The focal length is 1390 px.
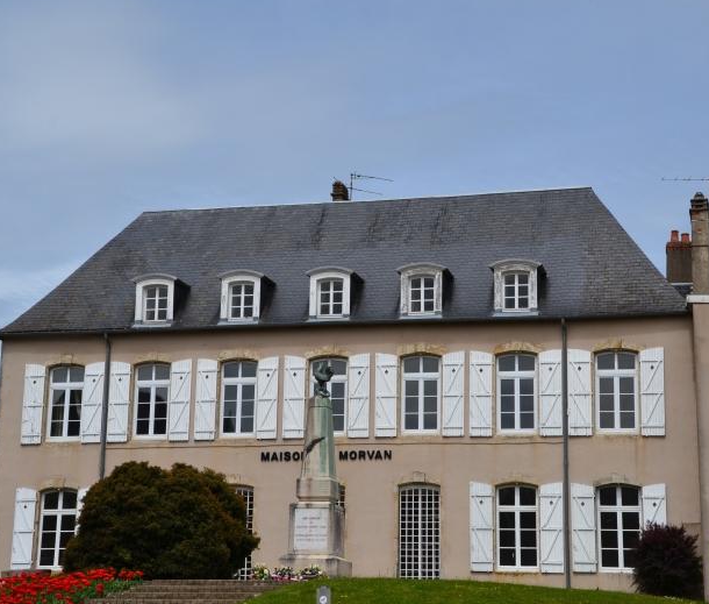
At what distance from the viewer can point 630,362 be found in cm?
3134

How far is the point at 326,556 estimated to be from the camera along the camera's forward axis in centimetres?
2453

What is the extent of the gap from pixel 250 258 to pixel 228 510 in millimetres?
9364

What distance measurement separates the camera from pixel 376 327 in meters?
32.6

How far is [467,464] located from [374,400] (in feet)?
8.62

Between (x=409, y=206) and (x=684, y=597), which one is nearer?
(x=684, y=597)

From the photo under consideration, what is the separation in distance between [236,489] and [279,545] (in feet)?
5.71

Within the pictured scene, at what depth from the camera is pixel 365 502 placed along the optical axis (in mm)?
31692

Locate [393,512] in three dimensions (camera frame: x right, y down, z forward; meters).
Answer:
(0.88, 4.75, 31.44)

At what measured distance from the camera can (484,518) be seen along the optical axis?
102 feet

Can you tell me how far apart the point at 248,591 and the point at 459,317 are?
11.1m

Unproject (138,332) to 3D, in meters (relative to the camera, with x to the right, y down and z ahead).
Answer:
(-5.24, 0.73, 33.78)

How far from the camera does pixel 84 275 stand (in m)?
36.1

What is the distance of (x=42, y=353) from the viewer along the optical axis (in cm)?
3430

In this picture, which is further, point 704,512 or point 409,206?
point 409,206

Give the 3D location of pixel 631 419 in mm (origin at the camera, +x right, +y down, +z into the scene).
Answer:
(6158, 2608, 30961)

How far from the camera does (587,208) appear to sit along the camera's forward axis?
34505 millimetres

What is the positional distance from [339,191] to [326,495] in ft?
49.6

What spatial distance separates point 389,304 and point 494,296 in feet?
8.25

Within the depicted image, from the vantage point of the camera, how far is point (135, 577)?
24.5 metres
